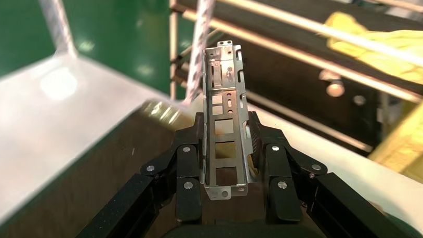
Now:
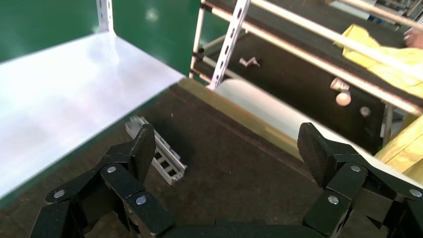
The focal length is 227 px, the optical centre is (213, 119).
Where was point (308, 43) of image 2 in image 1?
[290, 38]
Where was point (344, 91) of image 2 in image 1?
[336, 81]
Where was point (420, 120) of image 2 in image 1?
[421, 109]
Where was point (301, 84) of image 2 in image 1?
[289, 80]
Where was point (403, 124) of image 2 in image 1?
[402, 111]
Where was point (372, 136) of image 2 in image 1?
[370, 125]
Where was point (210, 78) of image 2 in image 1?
hidden
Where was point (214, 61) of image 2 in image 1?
hidden
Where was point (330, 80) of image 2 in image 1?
[318, 71]
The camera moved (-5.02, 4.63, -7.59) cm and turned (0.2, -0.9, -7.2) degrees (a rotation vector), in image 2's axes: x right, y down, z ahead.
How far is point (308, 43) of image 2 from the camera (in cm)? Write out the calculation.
Same point in image 1: (290, 38)
Lens distortion: small
Without the rotation = (290, 38) rotated by (-0.2, 0.9, 7.2) degrees = (303, 49)
Parallax in y = 49 - 43 = 6 px, too small to triangulate
Depth ≈ 89.5 cm
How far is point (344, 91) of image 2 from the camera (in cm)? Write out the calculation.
Same point in image 1: (336, 81)
Lens distortion: small
Without the rotation = (336, 81) rotated by (-0.2, 0.9, 7.2) degrees = (344, 98)
Parallax in y = 98 - 91 = 7 px, too small to triangulate
Depth ≈ 133.3 cm
